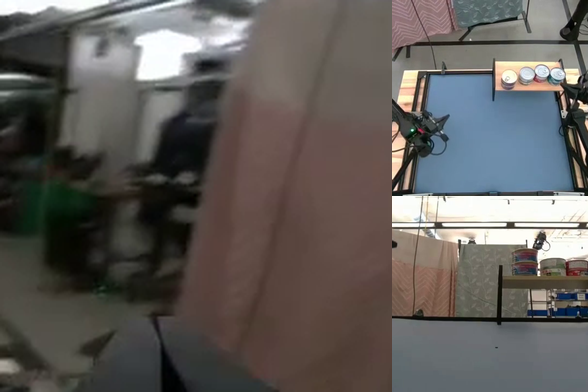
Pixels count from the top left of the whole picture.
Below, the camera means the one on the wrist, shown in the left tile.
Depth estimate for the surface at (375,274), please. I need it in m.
About 1.744 meters from the camera.
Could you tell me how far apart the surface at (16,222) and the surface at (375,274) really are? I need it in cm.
The distance is about 450.3 centimeters.
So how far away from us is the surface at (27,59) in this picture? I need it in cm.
I'd say 562.3 centimeters.
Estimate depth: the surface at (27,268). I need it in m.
About 4.995 meters from the camera.
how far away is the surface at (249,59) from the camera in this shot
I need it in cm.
Depth: 186.3 centimeters.
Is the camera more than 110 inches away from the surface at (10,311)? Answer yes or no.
yes
